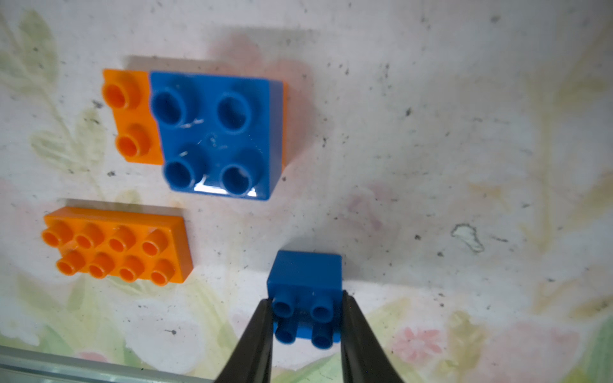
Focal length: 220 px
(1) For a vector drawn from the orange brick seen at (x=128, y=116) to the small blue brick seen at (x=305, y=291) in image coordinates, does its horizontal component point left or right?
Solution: right
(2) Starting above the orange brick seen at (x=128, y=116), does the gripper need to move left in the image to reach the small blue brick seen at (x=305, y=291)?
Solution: no
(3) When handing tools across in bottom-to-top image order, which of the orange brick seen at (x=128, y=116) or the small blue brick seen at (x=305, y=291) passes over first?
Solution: the small blue brick
